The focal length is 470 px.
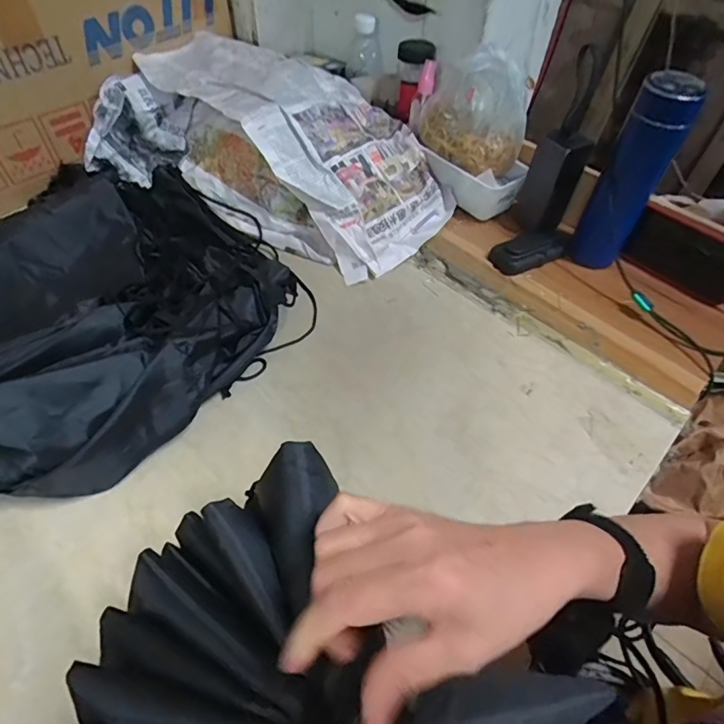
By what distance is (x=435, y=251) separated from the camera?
65.9 centimetres

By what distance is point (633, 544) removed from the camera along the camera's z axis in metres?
0.295

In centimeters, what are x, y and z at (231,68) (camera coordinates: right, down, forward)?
(-18.4, -41.5, 67.0)

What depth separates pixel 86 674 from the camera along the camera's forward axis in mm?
245

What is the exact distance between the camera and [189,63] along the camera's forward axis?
0.684 metres

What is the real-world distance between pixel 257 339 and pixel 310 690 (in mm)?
355

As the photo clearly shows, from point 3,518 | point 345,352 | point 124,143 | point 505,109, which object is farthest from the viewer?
point 124,143

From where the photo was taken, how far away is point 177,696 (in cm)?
23.9

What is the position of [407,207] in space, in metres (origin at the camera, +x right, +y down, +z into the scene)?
(0.063, -0.211, 0.648)

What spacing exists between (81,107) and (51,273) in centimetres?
26.8

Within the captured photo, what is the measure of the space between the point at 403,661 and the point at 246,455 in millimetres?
298

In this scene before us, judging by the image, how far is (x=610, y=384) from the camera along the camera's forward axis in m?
0.524

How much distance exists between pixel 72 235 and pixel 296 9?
52.9 cm

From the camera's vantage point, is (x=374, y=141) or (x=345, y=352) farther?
(x=374, y=141)

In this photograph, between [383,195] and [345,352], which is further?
[383,195]

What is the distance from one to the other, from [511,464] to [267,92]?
540 mm

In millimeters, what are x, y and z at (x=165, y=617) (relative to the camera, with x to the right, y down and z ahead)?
(-110, 143, 266)

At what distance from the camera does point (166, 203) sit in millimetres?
678

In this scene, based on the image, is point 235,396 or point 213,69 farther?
point 213,69

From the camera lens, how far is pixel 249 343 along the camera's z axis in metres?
0.520

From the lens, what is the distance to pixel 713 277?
0.715 metres

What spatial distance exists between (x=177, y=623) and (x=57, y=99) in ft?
2.326

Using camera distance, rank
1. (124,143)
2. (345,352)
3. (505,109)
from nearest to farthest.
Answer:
(345,352), (505,109), (124,143)
